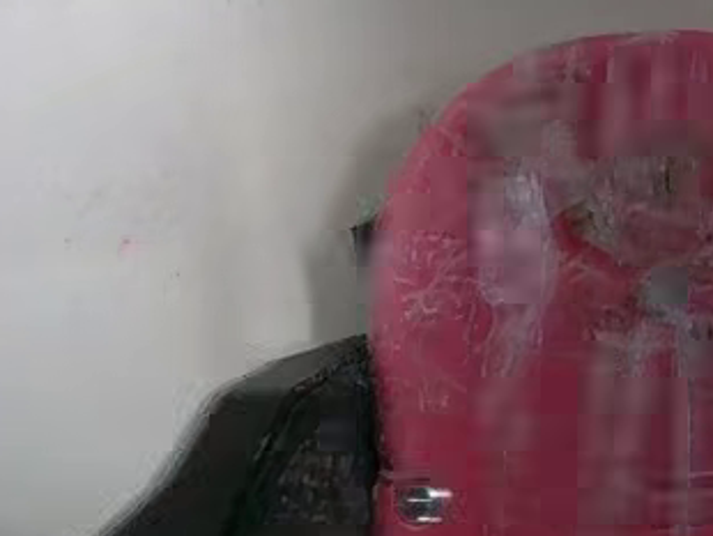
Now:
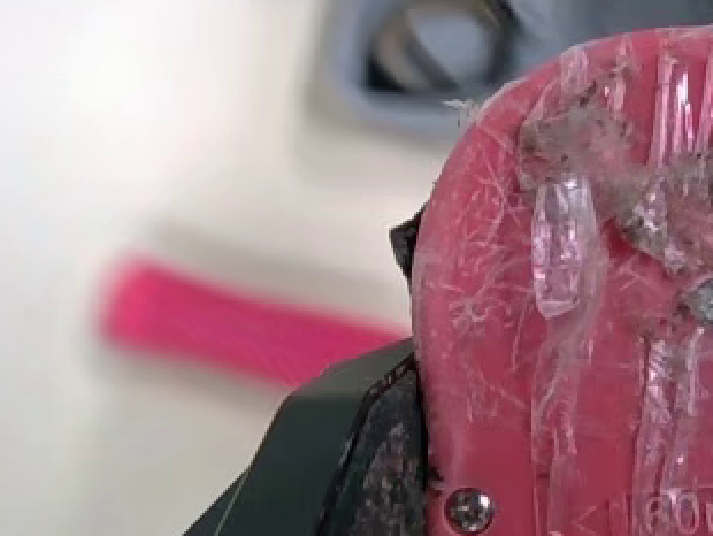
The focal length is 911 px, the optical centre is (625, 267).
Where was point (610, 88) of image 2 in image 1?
moved
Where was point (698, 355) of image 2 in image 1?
moved
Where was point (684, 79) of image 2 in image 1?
moved
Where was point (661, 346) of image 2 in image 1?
moved
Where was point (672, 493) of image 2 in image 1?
moved
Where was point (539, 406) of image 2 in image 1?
moved
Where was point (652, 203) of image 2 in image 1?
moved
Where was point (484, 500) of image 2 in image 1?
moved
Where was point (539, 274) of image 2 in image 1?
moved
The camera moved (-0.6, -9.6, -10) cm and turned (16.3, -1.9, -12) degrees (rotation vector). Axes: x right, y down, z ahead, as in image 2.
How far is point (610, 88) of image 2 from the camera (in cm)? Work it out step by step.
Same point in image 1: it moved, so can't triangulate
Depth by eye ≈ 9.2 cm
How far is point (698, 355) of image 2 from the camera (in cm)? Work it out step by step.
Same point in image 1: it moved, so can't triangulate
Depth by eye ≈ 9.0 cm
